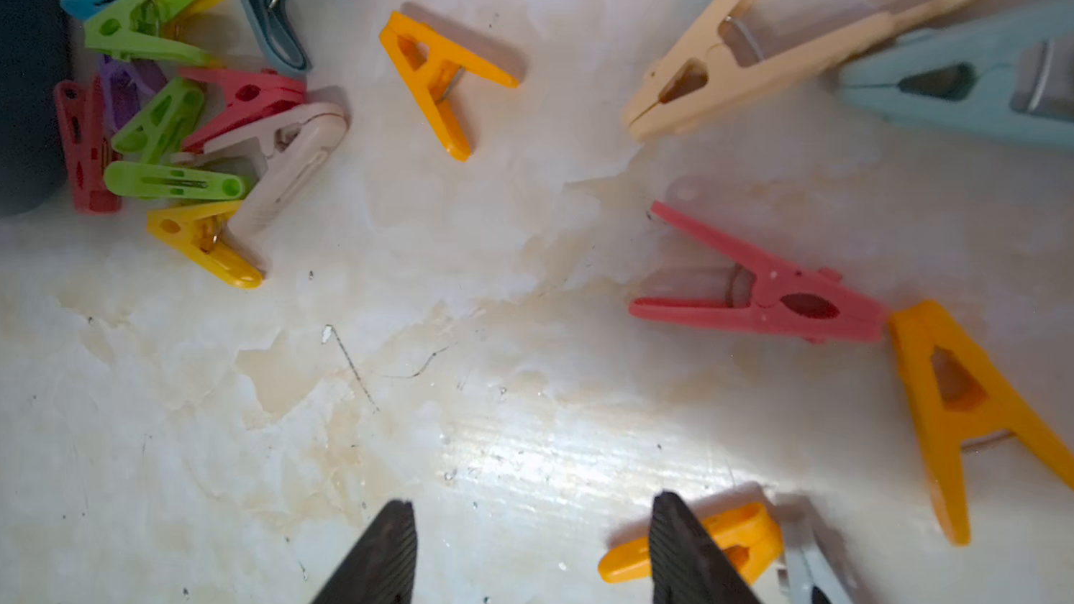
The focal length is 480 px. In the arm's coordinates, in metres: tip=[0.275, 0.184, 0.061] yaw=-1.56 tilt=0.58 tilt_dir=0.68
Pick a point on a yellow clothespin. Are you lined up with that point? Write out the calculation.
Yellow clothespin: pixel (988, 408)
Going straight down, the gripper lands at: (608, 434)
Gap right in the picture ≈ 0.087 m
Gap up in the picture ≈ 0.021 m
Picture right, in the arm's axes = (cos(yaw), sin(yaw)) = (cos(-1.56), sin(-1.56)) = (0.011, -1.000)
Picture up, in the arm's axes = (-sin(yaw), cos(yaw)) = (1.000, 0.011)
Move = gap right · picture right + gap up · picture up = 0.087 · (0.011, -1.000) + 0.021 · (1.000, 0.011) = (0.022, -0.087) m
Target = tip + move = (0.275, 0.184) + (0.022, -0.087) = (0.297, 0.097) m
Length of the move = √(0.022² + (-0.087)²) = 0.090 m
Lined up (within 0.02 m)? 0.090 ≥ 0.02, so no
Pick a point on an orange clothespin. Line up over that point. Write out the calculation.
Orange clothespin: pixel (744, 528)
Going straight down, the gripper lands at: (608, 434)
Gap right in the picture ≈ 0.039 m
Gap up in the picture ≈ -0.016 m
Picture right, in the arm's axes = (cos(yaw), sin(yaw)) = (cos(-1.56), sin(-1.56)) = (0.011, -1.000)
Picture up, in the arm's axes = (-sin(yaw), cos(yaw)) = (1.000, 0.011)
Move = gap right · picture right + gap up · picture up = 0.039 · (0.011, -1.000) + (-0.016) · (1.000, 0.011) = (-0.016, -0.039) m
Target = tip + move = (0.275, 0.184) + (-0.016, -0.039) = (0.259, 0.145) m
Length of the move = √((-0.016)² + (-0.039)²) = 0.042 m
Lined up before moving (within 0.02 m)? 0.042 ≥ 0.02, so no
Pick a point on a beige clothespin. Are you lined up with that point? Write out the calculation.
Beige clothespin: pixel (701, 82)
Going straight down, the gripper lands at: (608, 434)
Gap right in the picture ≈ 0.026 m
Gap up in the picture ≈ 0.094 m
Picture right, in the arm's axes = (cos(yaw), sin(yaw)) = (cos(-1.56), sin(-1.56)) = (0.011, -1.000)
Picture up, in the arm's axes = (-sin(yaw), cos(yaw)) = (1.000, 0.011)
Move = gap right · picture right + gap up · picture up = 0.026 · (0.011, -1.000) + 0.094 · (1.000, 0.011) = (0.094, -0.025) m
Target = tip + move = (0.275, 0.184) + (0.094, -0.025) = (0.369, 0.159) m
Length of the move = √(0.094² + (-0.025)²) = 0.097 m
Lined up (within 0.02 m)? 0.097 ≥ 0.02, so no
